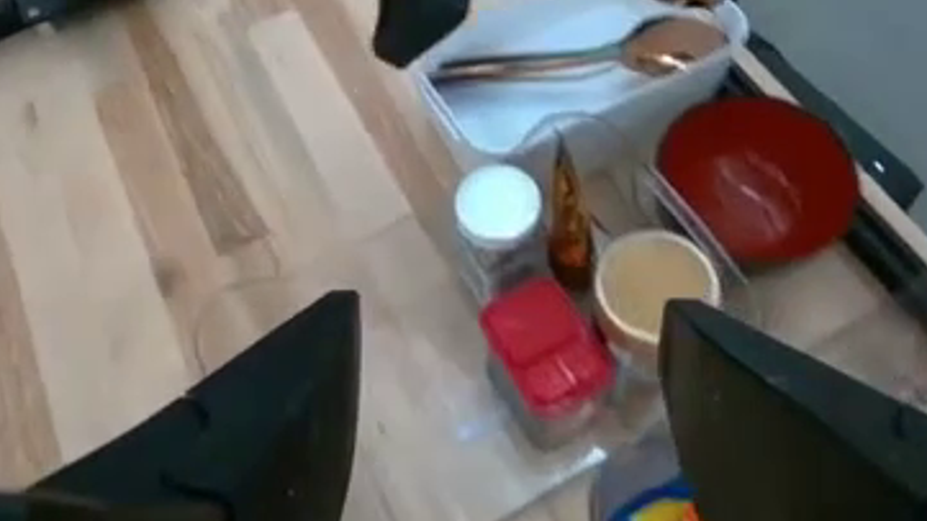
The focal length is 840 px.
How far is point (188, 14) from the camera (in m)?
0.690
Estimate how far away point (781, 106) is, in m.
0.505
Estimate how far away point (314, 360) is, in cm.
8.4
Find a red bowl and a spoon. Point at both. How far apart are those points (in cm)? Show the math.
Red bowl: pixel (758, 168), depth ≈ 51.3 cm
Spoon: pixel (668, 42), depth ≈ 53.4 cm
Offset across the image ≈ 9.5 cm
Depth offset = 53.4 - 51.3 = 2.1 cm
Total distance = √(offset across the image² + depth offset²) = √(9.5² + 2.1²) = 9.7 cm
